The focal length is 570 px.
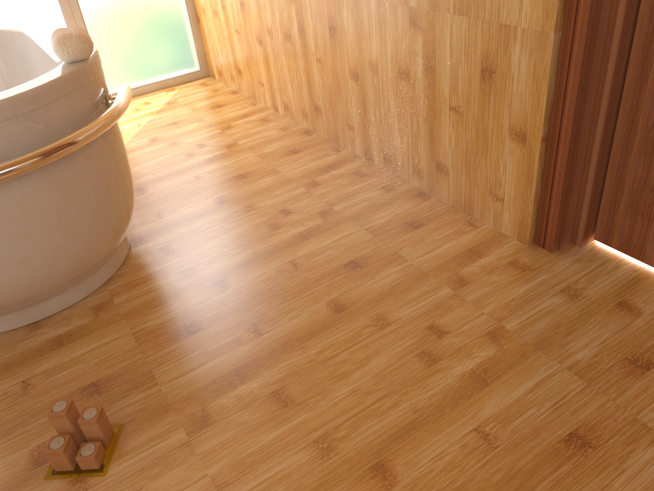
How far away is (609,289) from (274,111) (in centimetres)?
197

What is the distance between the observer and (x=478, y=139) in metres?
1.81

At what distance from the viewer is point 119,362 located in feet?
5.08

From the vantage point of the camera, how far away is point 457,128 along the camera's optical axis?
1.87 meters

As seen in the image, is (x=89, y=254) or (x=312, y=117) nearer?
(x=89, y=254)

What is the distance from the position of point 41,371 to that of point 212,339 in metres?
0.47

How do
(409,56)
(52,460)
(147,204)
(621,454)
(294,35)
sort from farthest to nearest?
(294,35), (147,204), (409,56), (52,460), (621,454)

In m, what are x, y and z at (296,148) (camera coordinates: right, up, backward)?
(-0.14, 0.45, -2.61)

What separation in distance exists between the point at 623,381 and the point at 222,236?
4.36 feet

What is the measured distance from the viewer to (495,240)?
6.06 feet

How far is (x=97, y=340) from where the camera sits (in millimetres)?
1633

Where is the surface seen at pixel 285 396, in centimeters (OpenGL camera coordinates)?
(-10, -37, -139)

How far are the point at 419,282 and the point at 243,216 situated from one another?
769 mm

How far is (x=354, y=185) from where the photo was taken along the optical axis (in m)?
2.25

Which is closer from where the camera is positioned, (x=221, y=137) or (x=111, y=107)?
(x=111, y=107)

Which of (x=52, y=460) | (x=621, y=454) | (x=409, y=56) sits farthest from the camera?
(x=409, y=56)

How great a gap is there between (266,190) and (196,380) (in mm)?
1005

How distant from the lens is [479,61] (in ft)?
5.52

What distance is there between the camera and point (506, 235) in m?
1.86

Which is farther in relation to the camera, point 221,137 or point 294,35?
point 221,137

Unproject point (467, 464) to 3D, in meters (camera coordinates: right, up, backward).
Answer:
(0.29, -0.46, -1.19)

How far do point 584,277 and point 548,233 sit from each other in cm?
17

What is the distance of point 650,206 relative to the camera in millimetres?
1561
